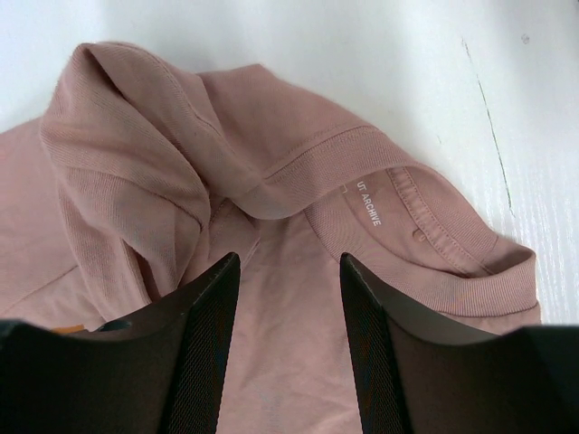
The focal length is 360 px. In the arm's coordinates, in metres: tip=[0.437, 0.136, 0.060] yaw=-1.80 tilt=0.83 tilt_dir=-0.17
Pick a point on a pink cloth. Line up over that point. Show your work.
Pink cloth: at (156, 169)
Where the gripper would land: (296, 246)
Gap right in the image ≈ -0.046 m
Gap up in the image ≈ 0.036 m
Image right, in the arm's axes = (cos(yaw), sin(yaw)) = (cos(-1.80), sin(-1.80)) = (-0.227, -0.974)
Image up, in the arm's axes = (-sin(yaw), cos(yaw)) = (0.974, -0.227)
Move = gap right × image right + gap up × image up = -0.046 × (-0.227, -0.974) + 0.036 × (0.974, -0.227) = (0.046, 0.037) m
Target = tip + move = (0.437, 0.136) + (0.046, 0.037) = (0.483, 0.173) m
Length of the move = √(0.046² + 0.037²) = 0.059 m
Lined up before the move (within 0.02 m)? 0.059 ≥ 0.02, so no
